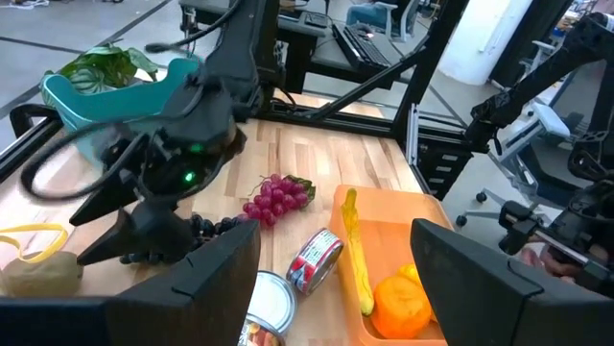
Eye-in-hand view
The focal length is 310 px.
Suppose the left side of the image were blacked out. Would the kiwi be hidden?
yes
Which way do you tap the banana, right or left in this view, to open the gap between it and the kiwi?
right
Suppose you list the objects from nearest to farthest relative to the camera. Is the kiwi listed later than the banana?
no
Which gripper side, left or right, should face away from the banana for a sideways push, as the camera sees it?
left
